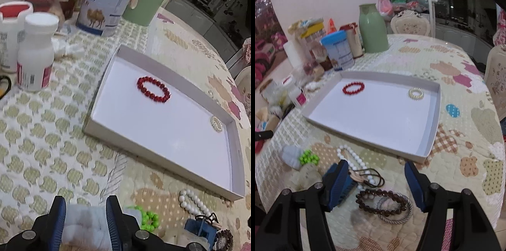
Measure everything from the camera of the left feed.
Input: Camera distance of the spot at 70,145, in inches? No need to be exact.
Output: 8
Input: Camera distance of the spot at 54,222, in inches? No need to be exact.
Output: 3
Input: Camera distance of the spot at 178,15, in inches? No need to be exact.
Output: 109
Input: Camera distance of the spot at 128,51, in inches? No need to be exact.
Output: 14
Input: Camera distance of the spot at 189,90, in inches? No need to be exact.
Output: 15
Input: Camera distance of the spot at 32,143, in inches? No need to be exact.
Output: 7
